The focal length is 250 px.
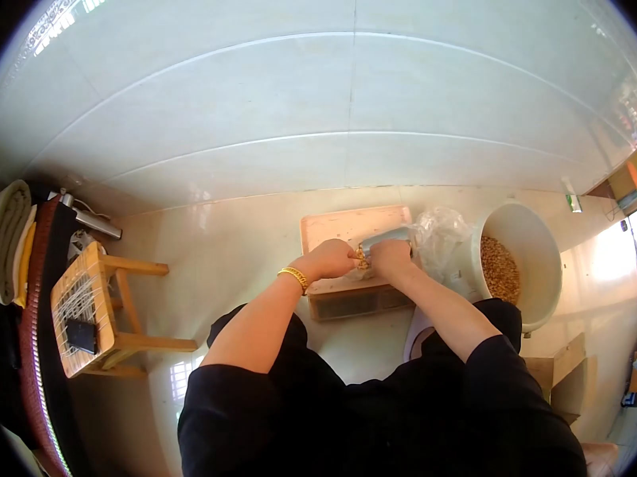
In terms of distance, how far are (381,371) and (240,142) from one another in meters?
0.756

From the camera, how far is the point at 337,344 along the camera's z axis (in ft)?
2.298

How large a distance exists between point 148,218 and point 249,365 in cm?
99.9

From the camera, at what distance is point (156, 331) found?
761 mm

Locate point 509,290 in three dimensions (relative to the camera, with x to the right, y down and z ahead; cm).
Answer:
(59.2, 15.8, 58.0)

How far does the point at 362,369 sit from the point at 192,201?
864 millimetres

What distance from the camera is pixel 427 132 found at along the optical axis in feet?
1.975

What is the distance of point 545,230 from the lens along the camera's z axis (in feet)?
1.594

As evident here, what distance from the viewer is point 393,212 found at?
72.1 centimetres

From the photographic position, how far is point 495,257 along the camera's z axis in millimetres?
638

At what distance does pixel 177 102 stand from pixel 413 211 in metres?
0.853

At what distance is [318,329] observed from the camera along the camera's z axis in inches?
28.67

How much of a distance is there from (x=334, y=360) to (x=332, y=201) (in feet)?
1.761

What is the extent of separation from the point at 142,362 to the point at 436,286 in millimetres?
987

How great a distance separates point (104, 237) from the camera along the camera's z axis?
2.836 feet

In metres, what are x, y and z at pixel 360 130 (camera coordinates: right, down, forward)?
(0.111, -0.289, 0.608)

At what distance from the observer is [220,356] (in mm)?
222

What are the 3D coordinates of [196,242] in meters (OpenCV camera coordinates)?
(-0.471, 0.013, 0.872)
